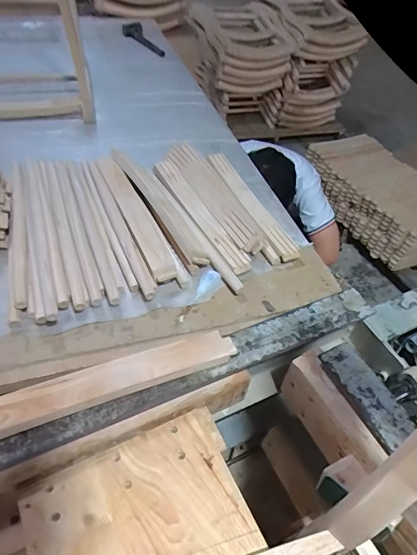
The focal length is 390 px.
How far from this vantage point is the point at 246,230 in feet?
2.505

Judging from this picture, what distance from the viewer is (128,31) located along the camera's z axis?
1.487m

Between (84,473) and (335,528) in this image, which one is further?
(84,473)

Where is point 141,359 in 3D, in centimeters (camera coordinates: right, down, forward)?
(-9.0, 11.1, 52.0)

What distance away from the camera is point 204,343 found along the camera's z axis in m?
0.548

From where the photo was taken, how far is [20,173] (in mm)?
851

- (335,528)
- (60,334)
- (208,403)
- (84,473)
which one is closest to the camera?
(335,528)

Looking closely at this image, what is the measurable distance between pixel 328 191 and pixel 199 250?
4.419 ft

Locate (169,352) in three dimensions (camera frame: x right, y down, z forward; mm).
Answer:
(-54, 105, 539)

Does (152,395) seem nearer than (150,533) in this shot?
No

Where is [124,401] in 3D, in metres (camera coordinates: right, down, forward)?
(-0.108, 0.160, 0.502)

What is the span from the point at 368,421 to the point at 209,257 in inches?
15.22

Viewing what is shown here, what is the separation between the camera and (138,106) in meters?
1.205

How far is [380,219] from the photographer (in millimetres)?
1664

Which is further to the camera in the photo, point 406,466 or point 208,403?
point 208,403

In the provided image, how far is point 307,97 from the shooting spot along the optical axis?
7.702 feet

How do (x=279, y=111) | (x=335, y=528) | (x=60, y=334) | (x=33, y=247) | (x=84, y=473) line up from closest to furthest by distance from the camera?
(x=335, y=528)
(x=84, y=473)
(x=60, y=334)
(x=33, y=247)
(x=279, y=111)

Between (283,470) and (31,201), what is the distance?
717mm

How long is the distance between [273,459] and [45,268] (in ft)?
1.810

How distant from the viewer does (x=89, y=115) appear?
1073 millimetres

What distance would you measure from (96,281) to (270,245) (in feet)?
1.104

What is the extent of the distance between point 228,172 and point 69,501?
731 mm

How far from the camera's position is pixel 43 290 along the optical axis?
64.0 cm
